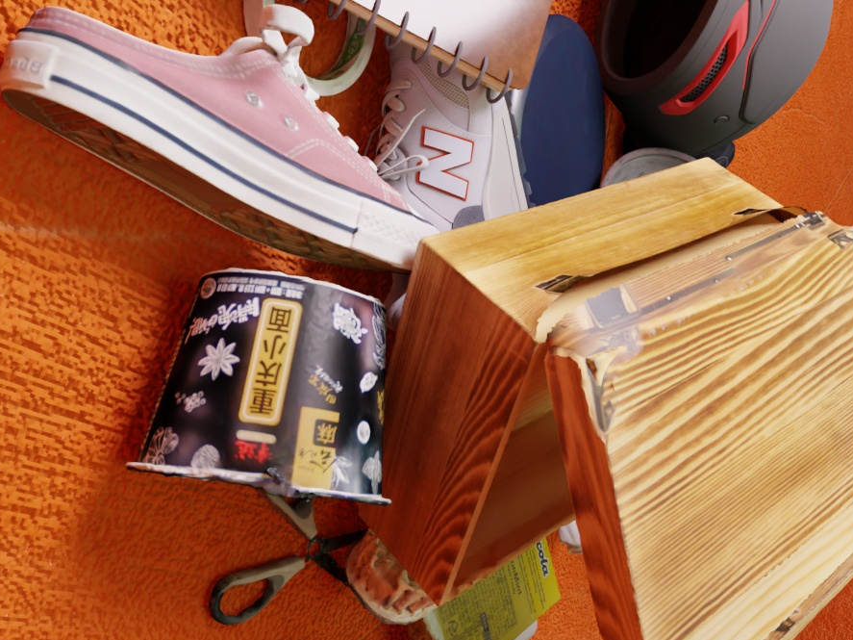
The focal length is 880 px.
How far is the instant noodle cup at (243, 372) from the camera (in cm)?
48.4
